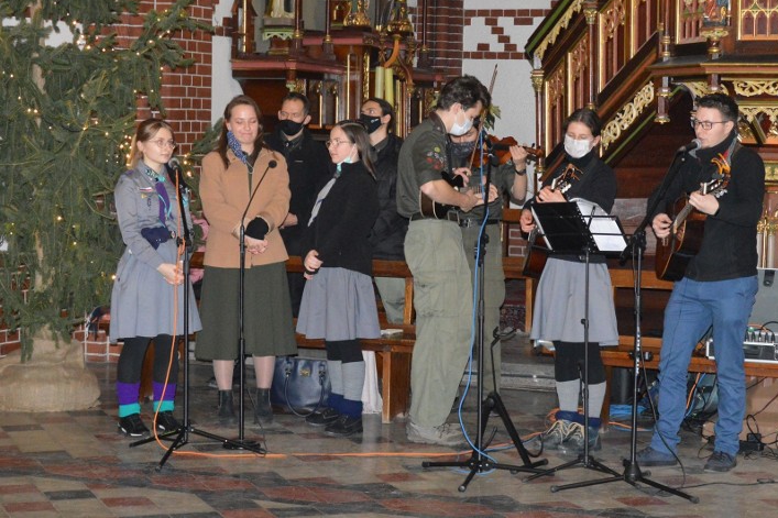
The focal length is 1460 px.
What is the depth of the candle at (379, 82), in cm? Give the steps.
Endpoints: (379, 66), (379, 98)
Actual span ≈ 30.6 cm
Apparent span = 98 - 66 = 32 px
Depth = focal length × actual span / apparent span = 1460 × 30.6 / 32 = 1396.1 cm
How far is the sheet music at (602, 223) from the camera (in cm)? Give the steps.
Endpoints: (571, 199), (620, 255)
Actual span ≈ 39.1 cm
Apparent span = √((620 - 571)² + (255 - 199)²) = 74 px
Depth = focal length × actual span / apparent span = 1460 × 39.1 / 74 = 771.4 cm
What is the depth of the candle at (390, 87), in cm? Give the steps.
Endpoints: (390, 67), (390, 104)
Actual span ≈ 35.3 cm
Apparent span = 104 - 67 = 37 px
Depth = focal length × actual span / apparent span = 1460 × 35.3 / 37 = 1392.9 cm
